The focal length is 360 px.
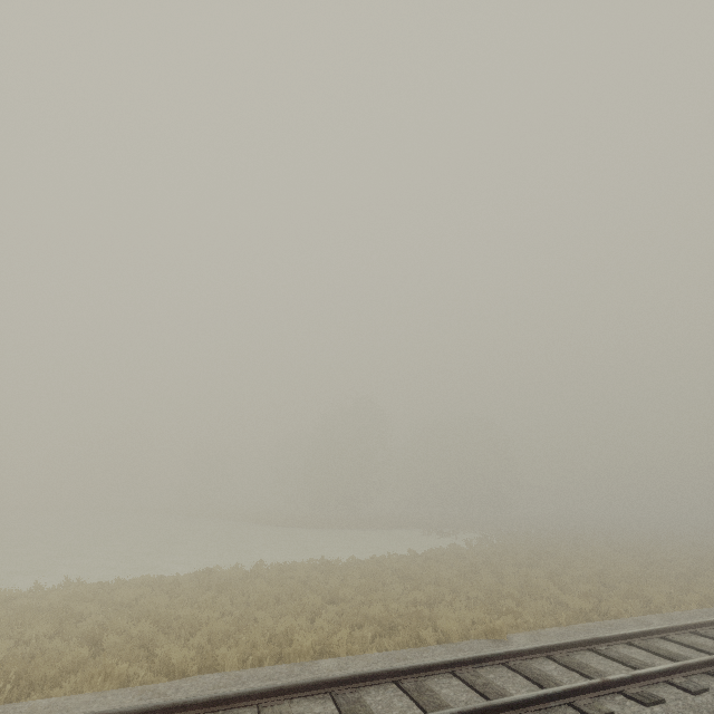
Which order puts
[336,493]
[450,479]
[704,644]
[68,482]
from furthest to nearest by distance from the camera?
[68,482] > [450,479] > [336,493] > [704,644]

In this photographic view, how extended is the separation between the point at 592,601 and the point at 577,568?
8.46m

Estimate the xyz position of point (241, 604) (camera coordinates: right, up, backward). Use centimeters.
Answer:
(-384, -821, -1187)

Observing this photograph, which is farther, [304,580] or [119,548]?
[119,548]

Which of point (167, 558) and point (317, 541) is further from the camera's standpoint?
point (317, 541)

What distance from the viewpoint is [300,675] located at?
7.05m

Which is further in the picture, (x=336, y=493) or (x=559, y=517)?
(x=559, y=517)

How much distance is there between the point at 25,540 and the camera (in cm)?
3119

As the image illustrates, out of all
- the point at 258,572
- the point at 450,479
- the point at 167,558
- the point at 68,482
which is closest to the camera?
the point at 258,572

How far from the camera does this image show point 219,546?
29.5 meters

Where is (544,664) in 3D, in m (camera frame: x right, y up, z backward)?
(3.90, -6.38, -7.41)

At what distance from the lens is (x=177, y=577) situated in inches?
610

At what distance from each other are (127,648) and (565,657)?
9.55m

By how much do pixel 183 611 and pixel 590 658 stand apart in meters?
10.6

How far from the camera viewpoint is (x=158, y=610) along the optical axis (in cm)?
994
